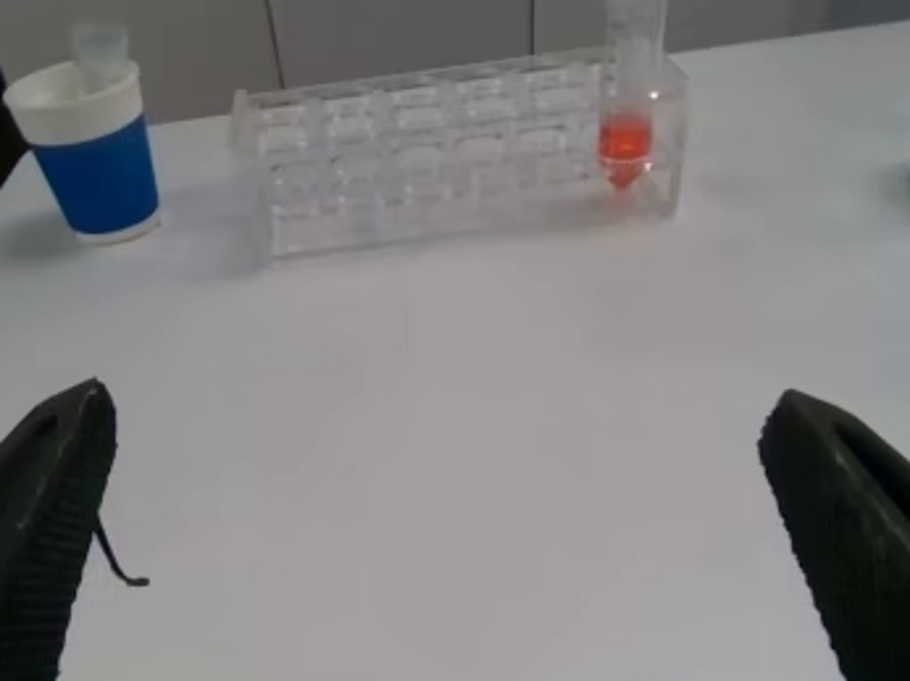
Question: I need the width of the blue paper cup at <85, 127>.
Answer: about 2.5 in

Question: Checking: how far is the blue paper cup at <85, 127> from my camera right now?
Answer: about 18.6 in

Question: What is the length of the blue paper cup at <85, 127> at its widest or tallest, whichever is longer?
Answer: about 4.1 in

